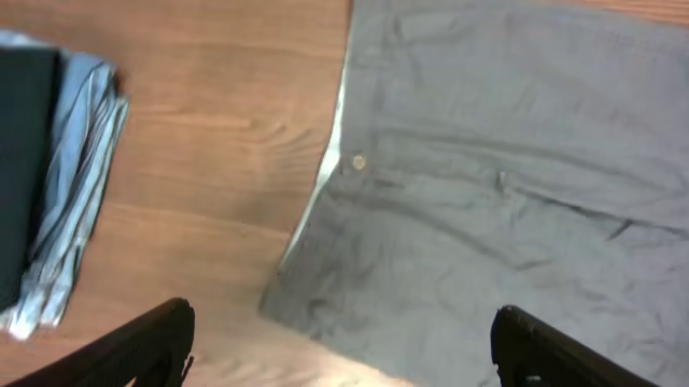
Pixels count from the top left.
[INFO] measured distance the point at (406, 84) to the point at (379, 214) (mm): 159
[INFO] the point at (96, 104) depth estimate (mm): 365
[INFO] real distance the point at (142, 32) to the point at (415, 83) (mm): 330
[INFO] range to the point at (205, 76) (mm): 414
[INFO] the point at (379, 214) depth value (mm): 416
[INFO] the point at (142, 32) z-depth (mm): 412
